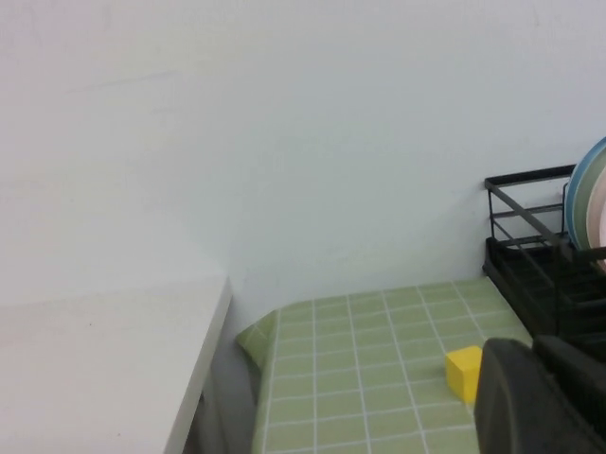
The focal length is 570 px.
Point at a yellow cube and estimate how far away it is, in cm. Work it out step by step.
Location: (463, 372)
Edge pixels: (463, 348), (463, 402)
Apparent size = 402 - 348 = 54 px
True size: about 5.3 cm
Depth = focal length * true size / apparent size = 570 * 5.3 / 54 = 55.9 cm
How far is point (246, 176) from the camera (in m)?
0.810
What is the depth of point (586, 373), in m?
0.094
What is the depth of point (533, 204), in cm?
80.6
